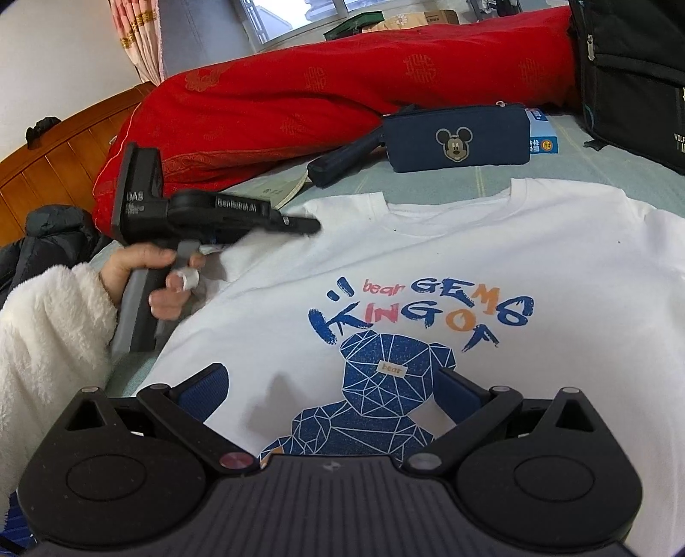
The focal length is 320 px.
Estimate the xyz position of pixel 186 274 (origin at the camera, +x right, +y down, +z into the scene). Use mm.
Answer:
(-126, -17, 257)

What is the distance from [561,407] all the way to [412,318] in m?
0.128

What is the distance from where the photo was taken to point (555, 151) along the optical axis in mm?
322

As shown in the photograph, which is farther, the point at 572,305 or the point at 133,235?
the point at 133,235

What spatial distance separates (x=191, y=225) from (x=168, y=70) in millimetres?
1825

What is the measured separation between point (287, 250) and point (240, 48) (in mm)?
2508

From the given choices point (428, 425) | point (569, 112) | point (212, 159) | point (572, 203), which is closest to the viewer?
point (428, 425)

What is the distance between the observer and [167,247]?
25.4cm

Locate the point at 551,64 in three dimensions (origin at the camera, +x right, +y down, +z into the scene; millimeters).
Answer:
(379, -398, 341)

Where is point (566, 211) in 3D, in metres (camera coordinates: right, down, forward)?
(0.197, -0.070, 0.209)

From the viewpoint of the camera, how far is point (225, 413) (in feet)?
0.610

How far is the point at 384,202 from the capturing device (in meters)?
0.323

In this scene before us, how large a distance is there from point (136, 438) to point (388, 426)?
0.119m

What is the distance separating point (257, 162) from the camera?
0.625m

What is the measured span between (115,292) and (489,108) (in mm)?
460

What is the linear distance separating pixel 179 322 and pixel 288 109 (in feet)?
1.603

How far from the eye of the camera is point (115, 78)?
104.4 cm

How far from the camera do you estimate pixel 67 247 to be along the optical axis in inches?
27.38

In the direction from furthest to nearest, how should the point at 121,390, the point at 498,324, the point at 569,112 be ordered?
the point at 569,112 > the point at 121,390 > the point at 498,324

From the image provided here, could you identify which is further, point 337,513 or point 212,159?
point 212,159

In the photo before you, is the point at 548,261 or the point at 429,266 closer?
the point at 548,261

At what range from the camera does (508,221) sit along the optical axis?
228mm

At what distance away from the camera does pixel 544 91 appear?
1.262 feet
